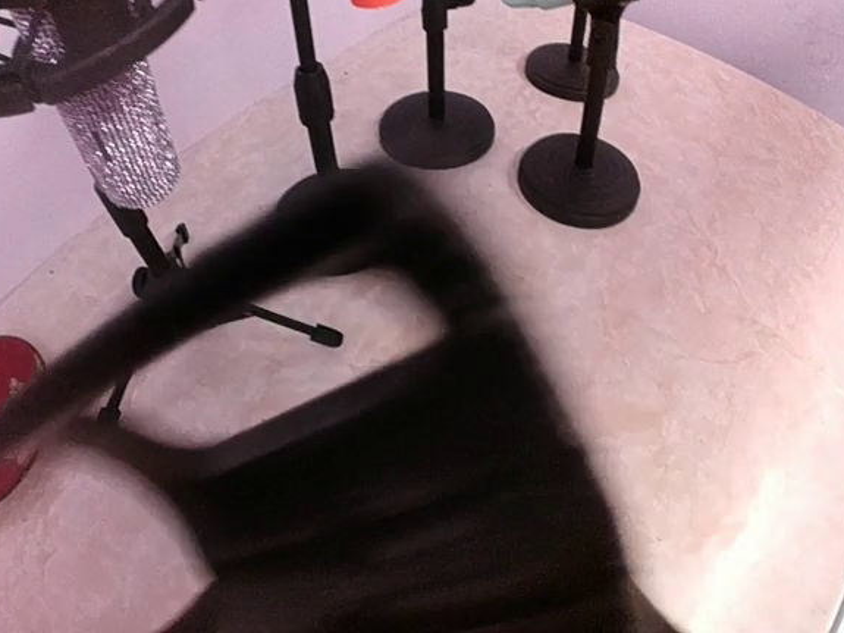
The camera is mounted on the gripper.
State whether the gripper appears to the left or right of the red plate at pixel x=0, y=364 in the photo. right
Tell me if the gripper is on the right or left side of the sparkly mic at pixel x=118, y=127 as shown in the photo. right
Relative to the sparkly mic, is the red plate at pixel x=0, y=364 up or down in the image? down
